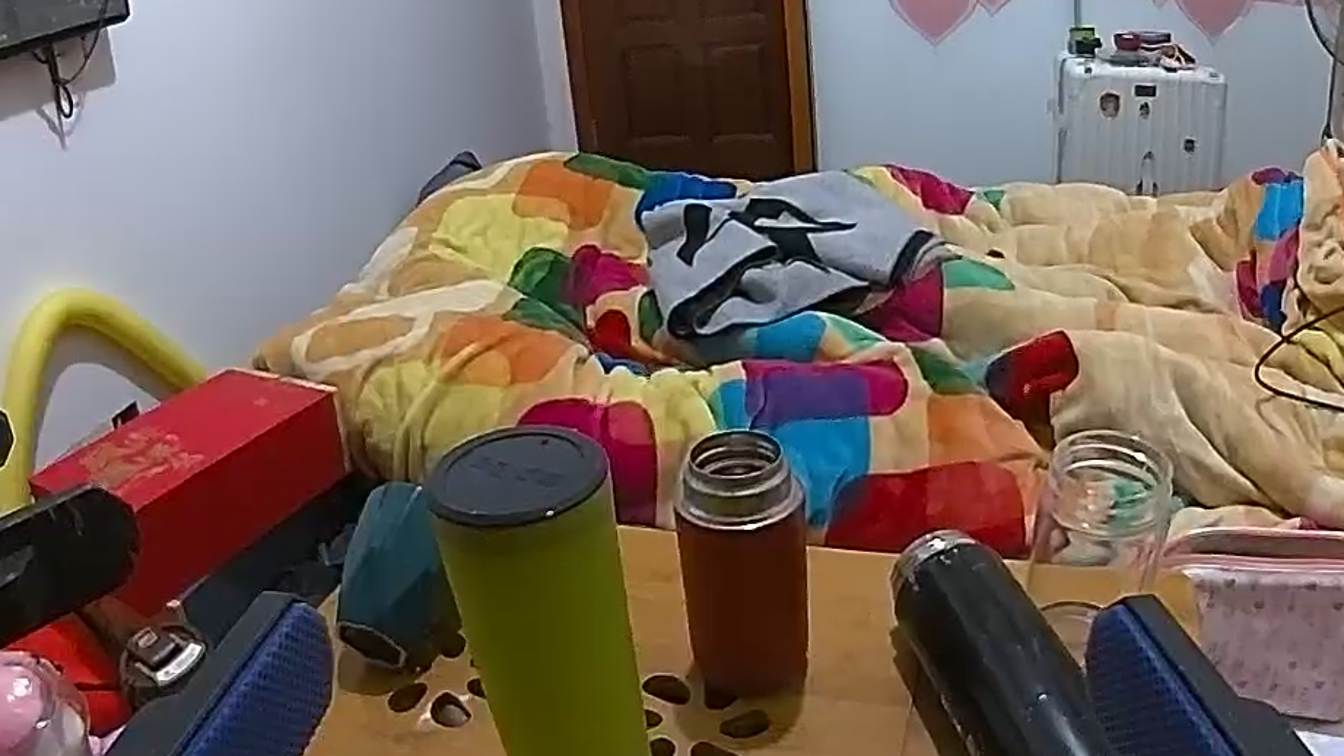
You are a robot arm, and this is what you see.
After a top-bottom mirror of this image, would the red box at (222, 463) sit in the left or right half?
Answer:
left
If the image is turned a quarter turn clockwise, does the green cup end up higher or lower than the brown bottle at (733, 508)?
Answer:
higher
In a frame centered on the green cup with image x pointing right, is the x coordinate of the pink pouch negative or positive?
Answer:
positive
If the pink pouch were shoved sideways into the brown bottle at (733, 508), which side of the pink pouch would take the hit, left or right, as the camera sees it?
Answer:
left
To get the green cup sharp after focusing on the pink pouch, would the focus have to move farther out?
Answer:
no
